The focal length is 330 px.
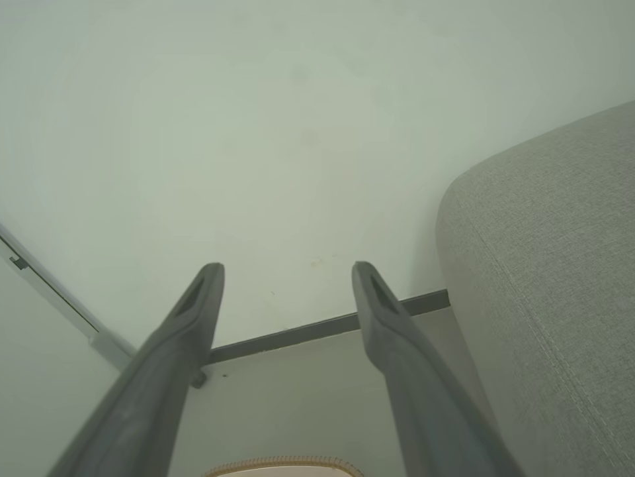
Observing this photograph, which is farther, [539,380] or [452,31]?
[452,31]

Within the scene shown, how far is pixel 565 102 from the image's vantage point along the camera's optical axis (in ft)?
1.554

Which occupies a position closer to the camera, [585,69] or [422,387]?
[422,387]

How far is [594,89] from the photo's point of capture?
46.2 centimetres

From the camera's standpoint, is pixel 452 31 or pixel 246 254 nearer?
pixel 452 31

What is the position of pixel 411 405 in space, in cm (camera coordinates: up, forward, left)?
(-3.4, 6.5, -1.9)

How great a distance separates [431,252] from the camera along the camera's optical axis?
2.071 ft

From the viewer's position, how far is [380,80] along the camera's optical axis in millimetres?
481

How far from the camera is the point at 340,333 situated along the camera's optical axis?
76.9cm

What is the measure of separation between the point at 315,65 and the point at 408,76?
0.132m

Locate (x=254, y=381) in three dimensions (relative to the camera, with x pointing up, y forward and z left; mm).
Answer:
(-348, 758, 151)

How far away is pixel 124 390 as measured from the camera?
0.062m

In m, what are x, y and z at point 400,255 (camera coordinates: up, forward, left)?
(-0.033, 0.640, -0.162)

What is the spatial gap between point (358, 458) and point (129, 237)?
0.620 m

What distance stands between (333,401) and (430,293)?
0.299m

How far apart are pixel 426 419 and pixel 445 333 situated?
64.8 centimetres

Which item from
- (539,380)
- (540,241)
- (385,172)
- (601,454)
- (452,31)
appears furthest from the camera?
(385,172)

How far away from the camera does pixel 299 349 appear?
78.7 cm

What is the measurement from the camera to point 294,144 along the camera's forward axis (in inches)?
21.27

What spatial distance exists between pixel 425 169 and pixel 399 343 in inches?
20.17

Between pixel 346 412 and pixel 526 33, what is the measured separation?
653 millimetres

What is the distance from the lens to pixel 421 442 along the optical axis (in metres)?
0.059

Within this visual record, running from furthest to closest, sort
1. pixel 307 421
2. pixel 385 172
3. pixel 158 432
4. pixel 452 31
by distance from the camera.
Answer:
pixel 307 421 → pixel 385 172 → pixel 452 31 → pixel 158 432
